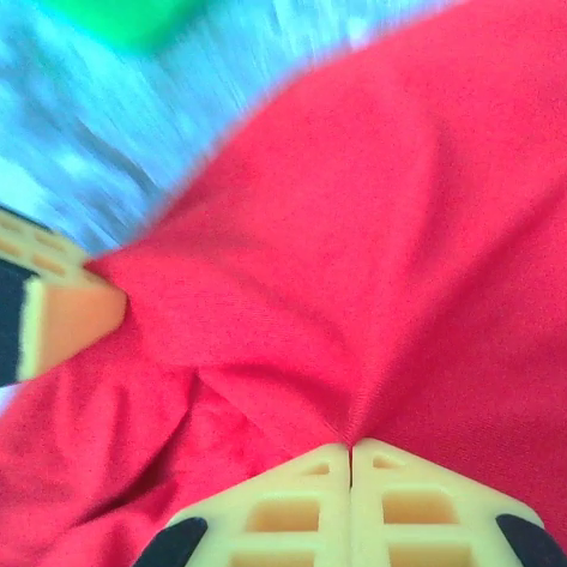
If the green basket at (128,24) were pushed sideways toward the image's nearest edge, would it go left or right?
left
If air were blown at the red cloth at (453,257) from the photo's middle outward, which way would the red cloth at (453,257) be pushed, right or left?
right
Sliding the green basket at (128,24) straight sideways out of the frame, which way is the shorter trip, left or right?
left
